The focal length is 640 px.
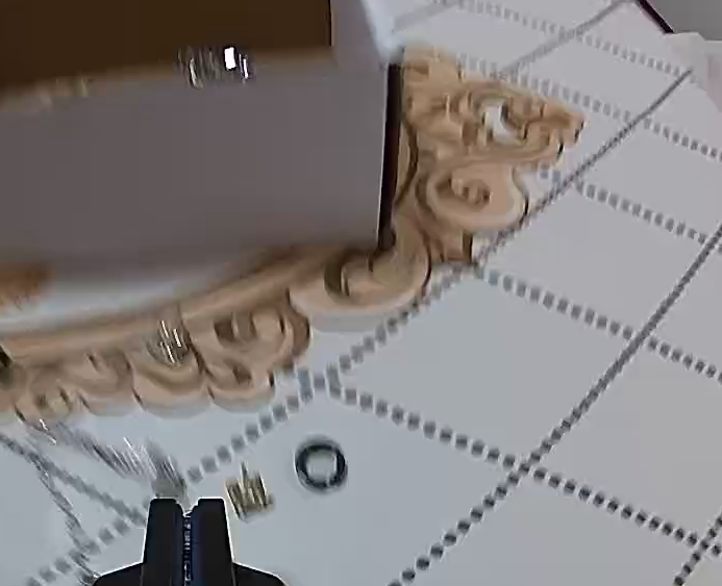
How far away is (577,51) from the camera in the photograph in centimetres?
28.7

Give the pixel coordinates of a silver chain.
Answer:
[121,457]

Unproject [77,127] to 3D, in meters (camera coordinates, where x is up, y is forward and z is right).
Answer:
(0.045, 0.152, -0.072)

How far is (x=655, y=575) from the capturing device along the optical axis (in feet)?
0.496

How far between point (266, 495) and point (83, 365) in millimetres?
68

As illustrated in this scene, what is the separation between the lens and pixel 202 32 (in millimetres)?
255

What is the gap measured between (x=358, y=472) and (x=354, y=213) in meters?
0.077

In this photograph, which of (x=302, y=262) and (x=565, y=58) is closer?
(x=302, y=262)

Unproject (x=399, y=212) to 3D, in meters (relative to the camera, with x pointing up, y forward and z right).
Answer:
(0.027, 0.217, 0.014)

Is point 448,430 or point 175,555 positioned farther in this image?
point 448,430

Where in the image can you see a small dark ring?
(321, 464)

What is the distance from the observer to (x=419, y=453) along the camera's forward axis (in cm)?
16.8

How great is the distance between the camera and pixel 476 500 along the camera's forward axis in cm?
16.1

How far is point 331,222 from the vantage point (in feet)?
0.648

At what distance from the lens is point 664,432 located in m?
0.175

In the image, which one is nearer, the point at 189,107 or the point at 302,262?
the point at 189,107

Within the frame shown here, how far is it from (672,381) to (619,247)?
5.2 centimetres

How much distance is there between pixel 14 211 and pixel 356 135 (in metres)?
0.104

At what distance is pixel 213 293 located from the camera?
19.4 centimetres
